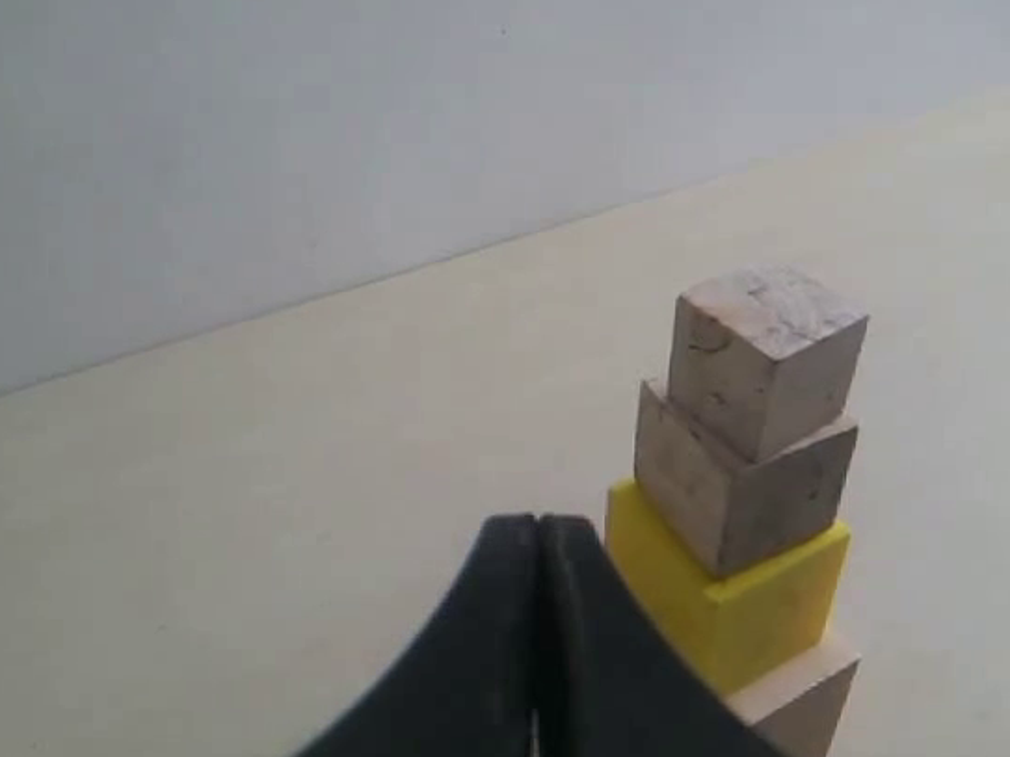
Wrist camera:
grip width for the wooden cube at pixel (x=765, y=343) (centimetres)	6
farther of the wooden cube at pixel (x=765, y=343) and the small cube at pixel (x=793, y=705)	small cube
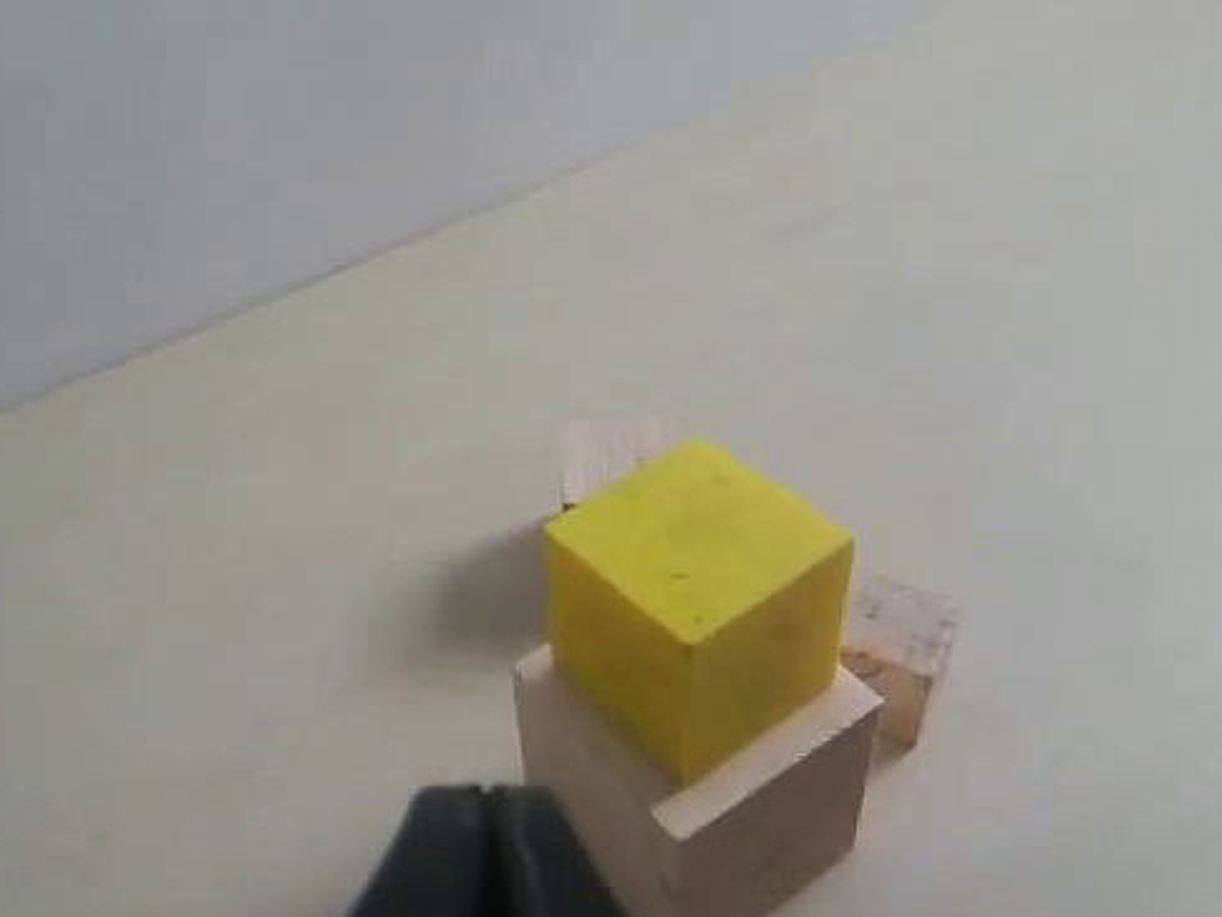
grip width for the yellow cube at pixel (x=699, y=578) (centimetres)	9
